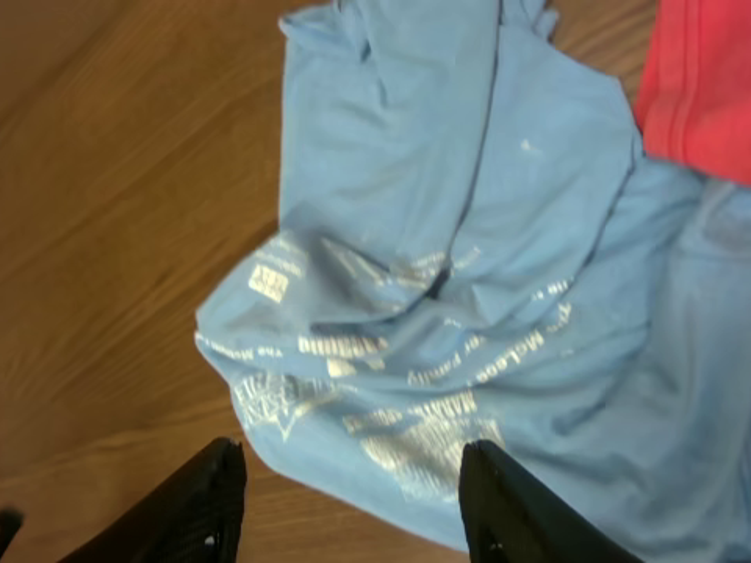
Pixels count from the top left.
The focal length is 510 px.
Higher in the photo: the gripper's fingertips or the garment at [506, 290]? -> The garment at [506, 290] is higher in the photo.
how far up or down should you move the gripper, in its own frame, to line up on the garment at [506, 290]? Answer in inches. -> It's 2.6 inches down.
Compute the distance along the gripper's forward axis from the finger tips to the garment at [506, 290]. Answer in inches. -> I'd say 8.4 inches.
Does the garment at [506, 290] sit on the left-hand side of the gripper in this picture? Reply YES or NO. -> NO
